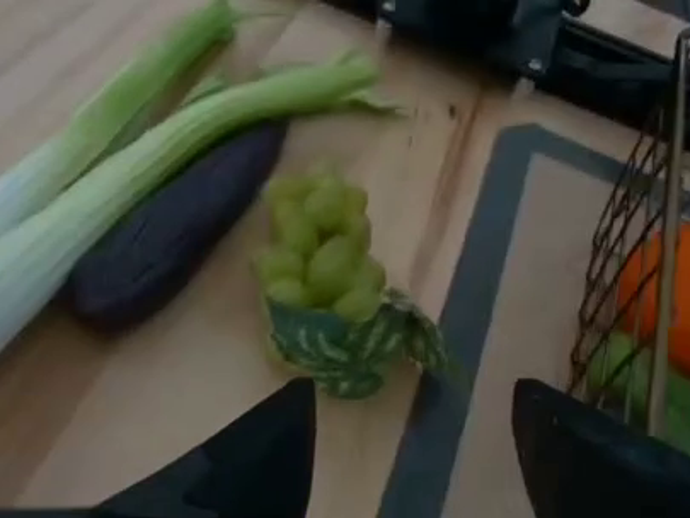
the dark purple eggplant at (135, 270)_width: 4 centimeters
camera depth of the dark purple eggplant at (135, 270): 23 centimeters
